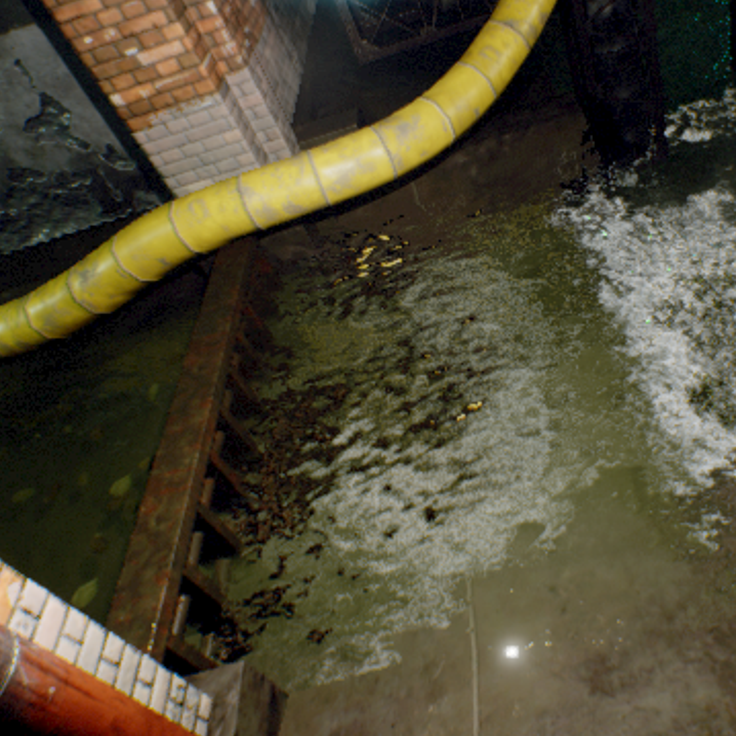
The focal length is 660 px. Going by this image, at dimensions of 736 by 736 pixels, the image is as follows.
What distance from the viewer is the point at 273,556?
386 cm

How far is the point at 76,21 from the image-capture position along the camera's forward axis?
398 cm

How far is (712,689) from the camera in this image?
2299 mm

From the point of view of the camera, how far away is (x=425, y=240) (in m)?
4.92

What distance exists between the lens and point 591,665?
8.54ft

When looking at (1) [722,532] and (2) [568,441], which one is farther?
(2) [568,441]

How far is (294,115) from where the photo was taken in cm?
559

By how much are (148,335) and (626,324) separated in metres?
3.63

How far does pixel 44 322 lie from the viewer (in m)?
5.24

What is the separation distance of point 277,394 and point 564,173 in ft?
8.70

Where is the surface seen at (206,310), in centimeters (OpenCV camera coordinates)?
(-98, -40, 433)

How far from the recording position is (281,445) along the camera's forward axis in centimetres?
437

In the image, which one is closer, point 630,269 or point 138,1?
point 138,1

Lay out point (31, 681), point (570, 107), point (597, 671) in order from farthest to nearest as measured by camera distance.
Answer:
point (570, 107), point (597, 671), point (31, 681)

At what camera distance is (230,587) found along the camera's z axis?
3.69 meters

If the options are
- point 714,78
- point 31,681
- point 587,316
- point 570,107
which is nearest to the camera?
point 31,681

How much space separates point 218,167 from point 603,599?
3.65 metres

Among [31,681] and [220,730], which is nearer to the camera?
[31,681]

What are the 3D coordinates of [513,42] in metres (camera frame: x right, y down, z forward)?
(1.08, -2.44, 4.50)

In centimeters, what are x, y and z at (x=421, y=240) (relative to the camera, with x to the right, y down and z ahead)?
(42, -99, 494)

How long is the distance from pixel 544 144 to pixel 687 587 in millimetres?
3422

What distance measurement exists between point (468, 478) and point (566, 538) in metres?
0.72

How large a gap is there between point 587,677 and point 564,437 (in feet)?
4.66
